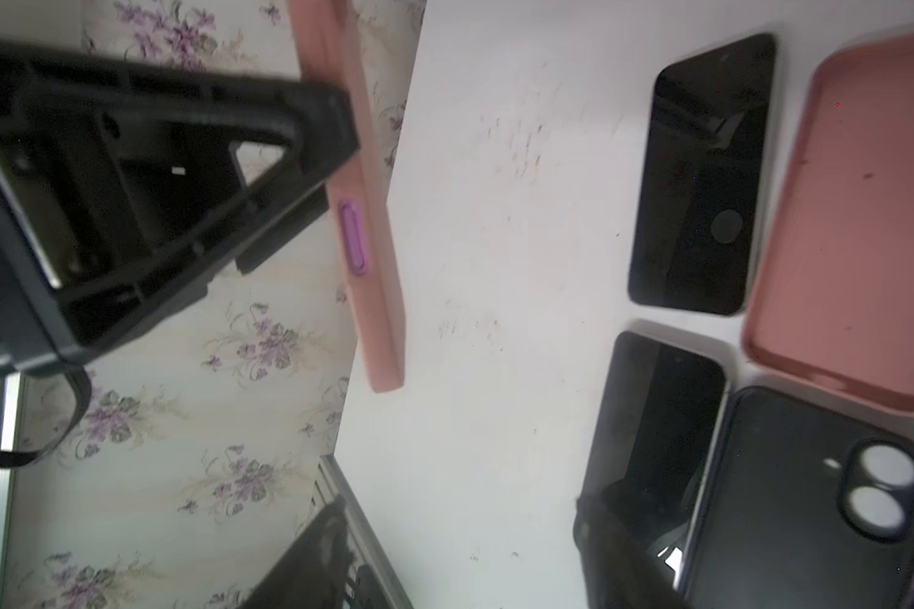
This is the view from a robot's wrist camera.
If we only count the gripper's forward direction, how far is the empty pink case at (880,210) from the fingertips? 122 millimeters
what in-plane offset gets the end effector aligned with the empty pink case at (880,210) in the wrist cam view right: 192 millimeters and up: 34 millimeters
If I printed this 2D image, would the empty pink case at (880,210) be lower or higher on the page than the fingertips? higher
